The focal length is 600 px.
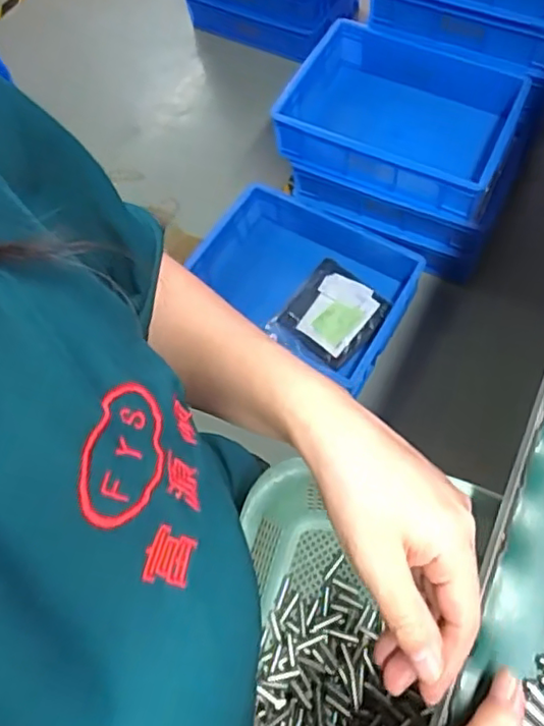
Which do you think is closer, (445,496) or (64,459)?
(64,459)

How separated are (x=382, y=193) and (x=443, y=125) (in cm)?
24.4

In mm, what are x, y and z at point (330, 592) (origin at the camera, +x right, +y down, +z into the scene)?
(46, 160, 461)

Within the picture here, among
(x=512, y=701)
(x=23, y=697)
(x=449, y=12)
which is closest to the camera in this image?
(x=23, y=697)

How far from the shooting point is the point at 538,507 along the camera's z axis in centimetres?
32.5

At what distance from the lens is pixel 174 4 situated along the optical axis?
179.7 cm

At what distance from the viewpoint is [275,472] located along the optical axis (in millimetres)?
423

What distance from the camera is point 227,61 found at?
5.179ft

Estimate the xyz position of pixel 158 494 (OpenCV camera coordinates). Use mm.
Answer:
(-37, 42, 220)

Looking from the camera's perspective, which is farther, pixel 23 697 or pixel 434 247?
pixel 434 247

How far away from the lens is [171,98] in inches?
59.30

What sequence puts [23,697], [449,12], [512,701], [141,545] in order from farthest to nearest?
[449,12]
[512,701]
[141,545]
[23,697]

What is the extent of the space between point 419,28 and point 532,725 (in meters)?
1.10

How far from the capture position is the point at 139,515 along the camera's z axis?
213 millimetres

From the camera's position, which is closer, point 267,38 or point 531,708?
point 531,708

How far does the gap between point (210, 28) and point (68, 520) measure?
1645 millimetres

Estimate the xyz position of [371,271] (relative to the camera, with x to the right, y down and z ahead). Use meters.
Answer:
(0.211, -0.196, 1.220)

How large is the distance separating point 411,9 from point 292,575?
1.01 meters

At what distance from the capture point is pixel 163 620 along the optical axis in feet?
0.70

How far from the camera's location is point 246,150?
5.373ft

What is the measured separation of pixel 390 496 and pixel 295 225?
3.325 ft

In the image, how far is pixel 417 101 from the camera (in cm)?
115.3

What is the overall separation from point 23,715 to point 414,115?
121.9cm
